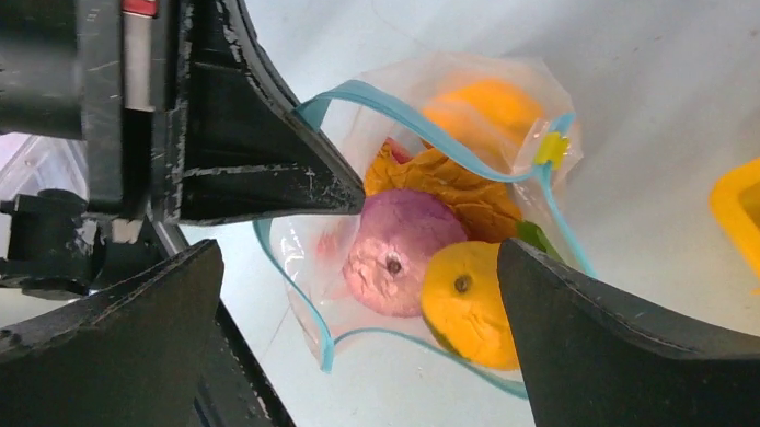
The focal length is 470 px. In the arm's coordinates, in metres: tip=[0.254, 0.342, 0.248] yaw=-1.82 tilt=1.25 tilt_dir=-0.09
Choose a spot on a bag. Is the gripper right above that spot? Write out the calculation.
Bag: at (468, 112)
Spot straight below the gripper: (427, 277)
Offset right in the image ~ 0.005 m
Offset up in the image ~ 0.128 m
Image right, in the arm's axes = (cos(yaw), sin(yaw)) = (cos(-1.82), sin(-1.82)) = (-0.247, -0.969)
Image up, in the arm's axes = (-sin(yaw), cos(yaw)) = (0.969, -0.247)
Move = offset right * image right + offset up * image up = 0.005 * (-0.247, -0.969) + 0.128 * (0.969, -0.247) = (0.123, -0.036) m
Goal = tip + move = (0.254, 0.342) + (0.123, -0.036) = (0.377, 0.306) m
Length of the move = sqrt(0.123**2 + (-0.036)**2) = 0.128 m
Lined up (within 0.02 m)? 0.128 >= 0.02, so no
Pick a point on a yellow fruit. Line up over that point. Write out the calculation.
Yellow fruit: at (461, 298)
Spot straight below the gripper: (427, 277)
Offset right in the image ~ 0.016 m
Offset up in the image ~ -0.010 m
Image right, in the arm's axes = (cos(yaw), sin(yaw)) = (cos(-1.82), sin(-1.82)) = (-0.247, -0.969)
Image up, in the arm's axes = (-sin(yaw), cos(yaw)) = (0.969, -0.247)
Move = offset right * image right + offset up * image up = 0.016 * (-0.247, -0.969) + (-0.010) * (0.969, -0.247) = (-0.014, -0.013) m
Goal = tip + move = (0.254, 0.342) + (-0.014, -0.013) = (0.240, 0.329) m
Length of the move = sqrt((-0.014)**2 + (-0.013)**2) = 0.019 m
Already lined up (within 0.02 m)? 0.019 < 0.02, so yes
